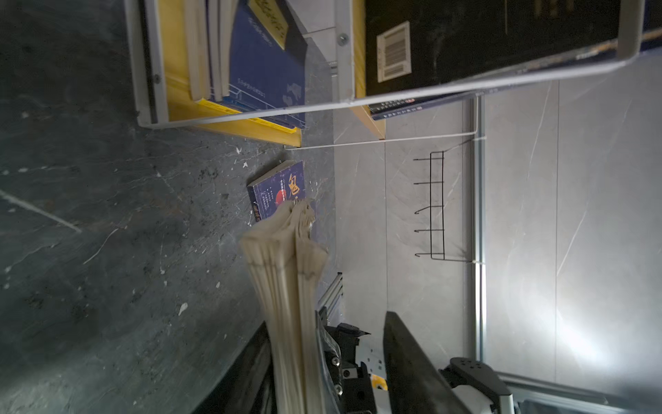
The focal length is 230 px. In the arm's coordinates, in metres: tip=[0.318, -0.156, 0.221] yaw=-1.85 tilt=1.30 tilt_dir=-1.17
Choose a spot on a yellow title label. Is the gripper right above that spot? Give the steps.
Yellow title label: at (277, 19)
Going straight down, the gripper lands at: (39, 295)
Error right in the image ≈ 0.113 m
Error up in the image ≈ 0.285 m
Image right, in the arm's axes = (cos(yaw), sin(yaw)) = (cos(-1.85), sin(-1.85)) = (-0.276, -0.961)
Image up, in the arm's axes = (-sin(yaw), cos(yaw)) = (0.961, -0.276)
Move = error right × image right + error up × image up = 0.113 × (-0.276, -0.961) + 0.285 × (0.961, -0.276) = (0.243, -0.187) m
Goal = tip + move = (0.318, -0.156) + (0.243, -0.187) = (0.561, -0.343) m
Distance to move = √(0.243² + (-0.187)²) = 0.307 m
Lined up (within 0.02 m)? 0.307 ≥ 0.02, so no
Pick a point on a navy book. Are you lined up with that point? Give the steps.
Navy book: at (279, 186)
Going straight down, the gripper lands at: (39, 295)
Error right in the image ≈ 0.276 m
Error up in the image ≈ 0.131 m
Image right, in the arm's axes = (cos(yaw), sin(yaw)) = (cos(-1.85), sin(-1.85)) = (-0.276, -0.961)
Image up, in the arm's axes = (-sin(yaw), cos(yaw)) = (0.961, -0.276)
Move = error right × image right + error up × image up = 0.276 × (-0.276, -0.961) + 0.131 × (0.961, -0.276) = (0.050, -0.301) m
Goal = tip + move = (0.318, -0.156) + (0.050, -0.301) = (0.368, -0.457) m
Distance to move = √(0.050² + (-0.301)²) = 0.305 m
Lined up (within 0.02 m)? 0.305 ≥ 0.02, so no
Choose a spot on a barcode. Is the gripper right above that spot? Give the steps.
Barcode: at (394, 55)
Going straight down, the gripper lands at: (39, 295)
Error right in the image ≈ 0.086 m
Error up in the image ≈ 0.180 m
Image right, in the arm's axes = (cos(yaw), sin(yaw)) = (cos(-1.85), sin(-1.85)) = (-0.276, -0.961)
Image up, in the arm's axes = (-sin(yaw), cos(yaw)) = (0.961, -0.276)
Move = error right × image right + error up × image up = 0.086 × (-0.276, -0.961) + 0.180 × (0.961, -0.276) = (0.149, -0.132) m
Goal = tip + move = (0.318, -0.156) + (0.149, -0.132) = (0.467, -0.288) m
Distance to move = √(0.149² + (-0.132)²) = 0.199 m
Lined up (within 0.02 m)? 0.199 ≥ 0.02, so no
